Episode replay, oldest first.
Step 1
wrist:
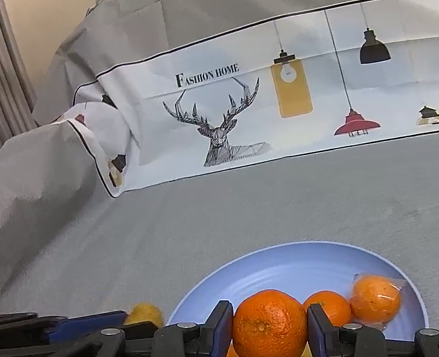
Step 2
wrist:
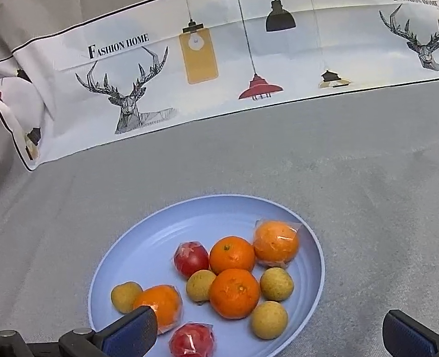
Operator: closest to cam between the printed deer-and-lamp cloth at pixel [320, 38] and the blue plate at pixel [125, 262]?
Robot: The blue plate
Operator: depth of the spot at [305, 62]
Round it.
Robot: 65 cm
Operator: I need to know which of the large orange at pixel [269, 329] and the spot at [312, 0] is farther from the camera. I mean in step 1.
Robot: The spot at [312, 0]
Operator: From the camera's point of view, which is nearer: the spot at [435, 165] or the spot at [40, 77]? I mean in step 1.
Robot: The spot at [435, 165]
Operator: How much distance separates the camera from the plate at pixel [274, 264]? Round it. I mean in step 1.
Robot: 31 cm
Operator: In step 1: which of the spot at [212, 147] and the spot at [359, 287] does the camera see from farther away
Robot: The spot at [212, 147]
